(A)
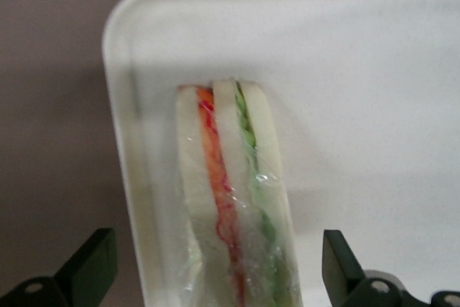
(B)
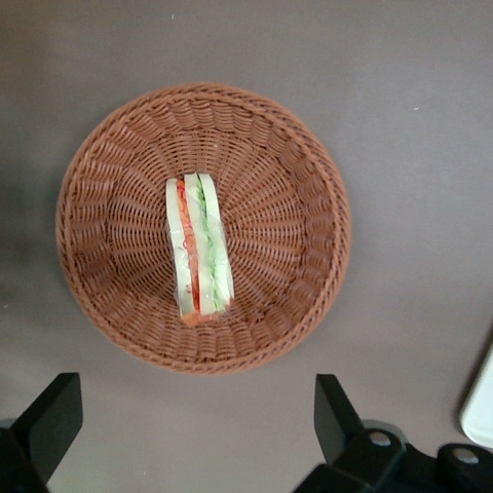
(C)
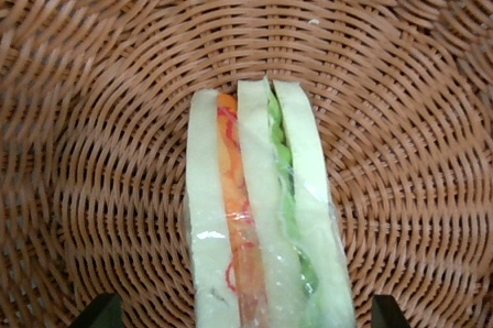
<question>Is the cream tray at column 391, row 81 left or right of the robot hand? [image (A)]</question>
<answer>right</answer>
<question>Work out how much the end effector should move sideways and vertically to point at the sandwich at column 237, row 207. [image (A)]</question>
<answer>0.007 metres right, then 0.016 metres up</answer>
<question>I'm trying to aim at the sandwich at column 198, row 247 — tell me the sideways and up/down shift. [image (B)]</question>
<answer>0.016 metres left, then 0.022 metres up</answer>
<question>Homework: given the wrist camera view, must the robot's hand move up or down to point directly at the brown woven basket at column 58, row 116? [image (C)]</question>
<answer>up</answer>
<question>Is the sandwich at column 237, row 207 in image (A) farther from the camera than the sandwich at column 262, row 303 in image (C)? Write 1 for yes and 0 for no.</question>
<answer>1</answer>
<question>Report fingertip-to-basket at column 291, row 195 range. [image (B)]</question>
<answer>0.297 metres</answer>
